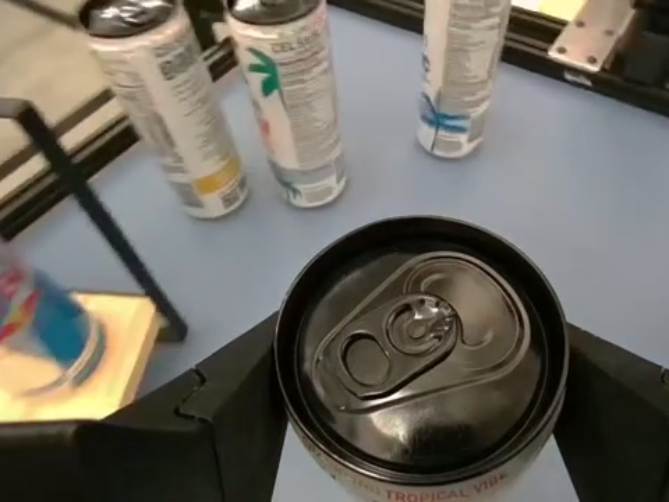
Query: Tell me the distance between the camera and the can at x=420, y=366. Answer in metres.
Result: 0.083 meters
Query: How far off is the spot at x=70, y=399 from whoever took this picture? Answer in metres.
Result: 0.257 meters
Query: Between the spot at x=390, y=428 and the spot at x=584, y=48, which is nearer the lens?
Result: The spot at x=390, y=428
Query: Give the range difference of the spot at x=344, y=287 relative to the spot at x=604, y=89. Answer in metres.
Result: -0.318 meters
